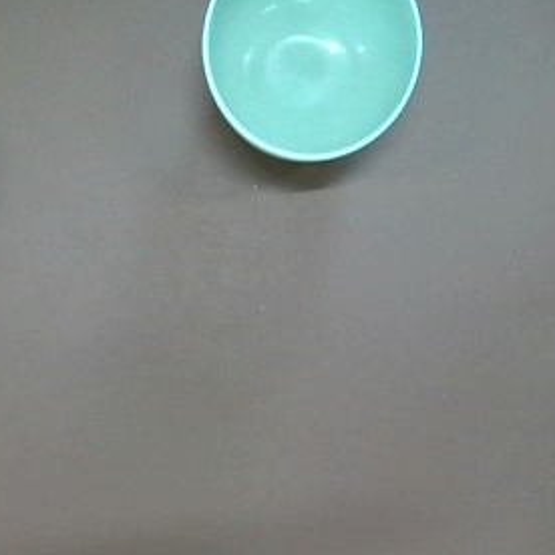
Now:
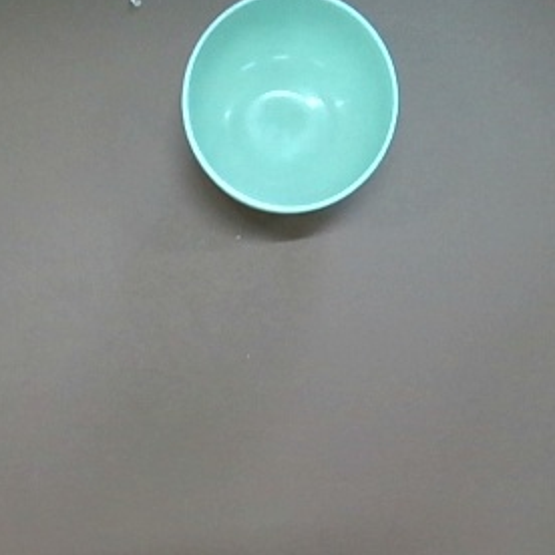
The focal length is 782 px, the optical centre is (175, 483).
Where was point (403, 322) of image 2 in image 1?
[418, 276]
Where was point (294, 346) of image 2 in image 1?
[309, 299]
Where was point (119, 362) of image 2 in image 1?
[132, 312]
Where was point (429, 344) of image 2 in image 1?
[444, 299]
